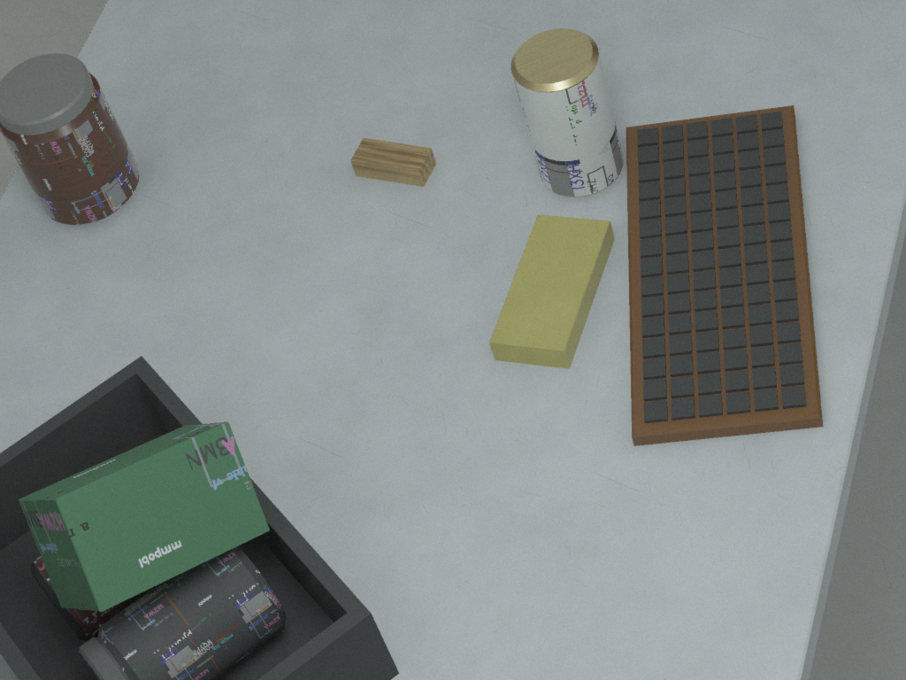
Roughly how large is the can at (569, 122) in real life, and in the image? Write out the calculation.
Physical size ≈ 13.2 cm
Opposite edges: (547, 30), (588, 195)
Apparent size = √((588 − 547)² + (195 − 30)²) = 170 px
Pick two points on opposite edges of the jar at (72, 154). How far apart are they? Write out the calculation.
Physical size ≈ 13.9 cm
Opposite edges: (26, 60), (104, 217)
Apparent size = √((104 − 26)² + (217 − 60)²) = 175 px
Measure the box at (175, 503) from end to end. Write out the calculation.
Physical size ≈ 14.3 cm
Opposite edges: (43, 562), (247, 472)
Apparent size = √((247 − 43)² + (562 − 472)²) = 223 px
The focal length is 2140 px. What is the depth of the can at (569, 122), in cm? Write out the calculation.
Depth = focal length × physical size / apparent size = 2140 × 13.2 / 170 = 166.2 cm
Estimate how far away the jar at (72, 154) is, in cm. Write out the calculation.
Depth = focal length × physical size / apparent size = 2140 × 13.9 / 175 = 170.0 cm
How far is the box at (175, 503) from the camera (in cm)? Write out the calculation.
Depth = focal length × physical size / apparent size = 2140 × 14.3 / 223 = 137.2 cm
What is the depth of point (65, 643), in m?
1.482
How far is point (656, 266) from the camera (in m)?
1.561
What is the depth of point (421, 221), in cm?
166.6
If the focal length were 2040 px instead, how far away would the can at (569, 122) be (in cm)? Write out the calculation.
Depth = focal length × physical size / apparent size = 2040 × 13.2 / 170 = 158.4 cm
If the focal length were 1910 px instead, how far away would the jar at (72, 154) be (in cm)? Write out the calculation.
Depth = focal length × physical size / apparent size = 1910 × 13.9 / 175 = 151.7 cm
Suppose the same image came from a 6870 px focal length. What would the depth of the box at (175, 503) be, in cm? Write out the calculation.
Depth = focal length × physical size / apparent size = 6870 × 14.3 / 223 = 440.5 cm
